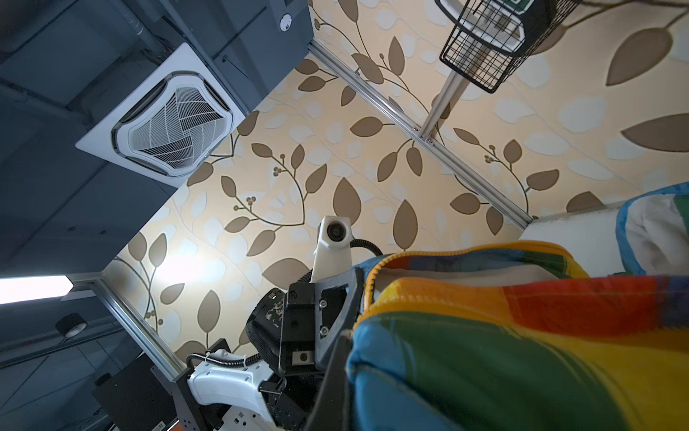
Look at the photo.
I'd like the distance from the camera to point <292, 88>.

0.890m

In this picture, how far from the camera is point <432, 237>?

0.793m

What's the depth to point <568, 211>?

0.628m

